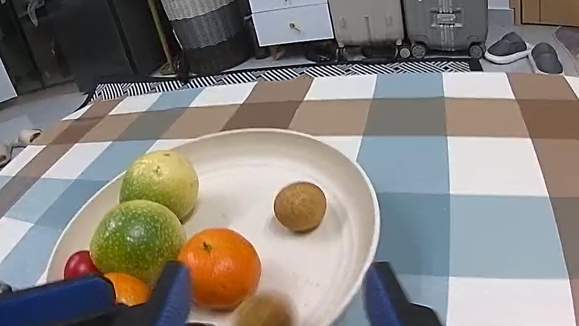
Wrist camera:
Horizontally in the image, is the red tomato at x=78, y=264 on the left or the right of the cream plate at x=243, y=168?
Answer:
left
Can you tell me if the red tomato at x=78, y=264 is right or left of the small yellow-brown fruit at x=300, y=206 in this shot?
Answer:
left
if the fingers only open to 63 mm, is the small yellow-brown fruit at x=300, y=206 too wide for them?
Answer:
no
